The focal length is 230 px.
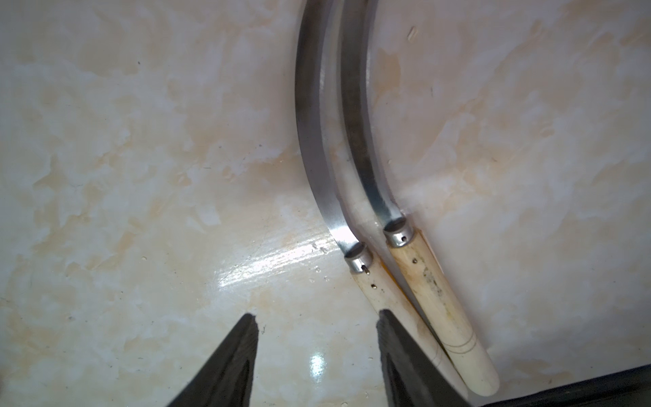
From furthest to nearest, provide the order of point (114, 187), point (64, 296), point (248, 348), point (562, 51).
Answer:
point (64, 296)
point (114, 187)
point (562, 51)
point (248, 348)

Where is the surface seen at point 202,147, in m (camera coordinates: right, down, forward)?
(-0.071, -0.029, 0.142)

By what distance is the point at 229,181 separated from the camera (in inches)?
5.82

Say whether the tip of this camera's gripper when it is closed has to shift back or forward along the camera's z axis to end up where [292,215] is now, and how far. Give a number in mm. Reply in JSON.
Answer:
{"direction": "forward", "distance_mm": 58}

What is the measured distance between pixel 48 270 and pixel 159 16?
188 millimetres

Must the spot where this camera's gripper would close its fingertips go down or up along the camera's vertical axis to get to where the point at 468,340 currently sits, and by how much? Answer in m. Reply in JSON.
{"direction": "down", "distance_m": 0.039}

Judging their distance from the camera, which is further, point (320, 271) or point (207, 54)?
point (320, 271)

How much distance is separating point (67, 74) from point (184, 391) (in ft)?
0.567

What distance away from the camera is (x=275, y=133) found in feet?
0.457

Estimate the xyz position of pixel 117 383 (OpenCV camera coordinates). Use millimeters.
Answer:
(-173, 151, 198)

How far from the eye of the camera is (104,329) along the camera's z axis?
18.2 centimetres

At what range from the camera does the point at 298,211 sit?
0.499 feet

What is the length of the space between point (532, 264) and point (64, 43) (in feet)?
1.051

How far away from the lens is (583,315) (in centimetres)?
16.8

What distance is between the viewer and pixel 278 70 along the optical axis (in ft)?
0.426

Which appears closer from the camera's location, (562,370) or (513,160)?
(513,160)

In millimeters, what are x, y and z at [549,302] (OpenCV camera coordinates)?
(170, 72, 166)

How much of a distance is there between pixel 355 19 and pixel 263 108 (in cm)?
6.6

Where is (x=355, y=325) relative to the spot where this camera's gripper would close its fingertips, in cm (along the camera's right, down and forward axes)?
(2.9, 4.3, 8.1)

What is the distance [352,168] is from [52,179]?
197 millimetres

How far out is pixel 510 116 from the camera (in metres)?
0.134

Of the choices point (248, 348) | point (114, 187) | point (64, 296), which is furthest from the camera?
point (64, 296)

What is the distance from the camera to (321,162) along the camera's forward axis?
0.142 metres

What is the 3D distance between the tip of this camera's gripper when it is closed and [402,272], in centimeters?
7.5

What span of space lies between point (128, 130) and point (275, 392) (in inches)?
8.63

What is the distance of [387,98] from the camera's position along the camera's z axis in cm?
13.2

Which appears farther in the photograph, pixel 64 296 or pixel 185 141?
pixel 64 296
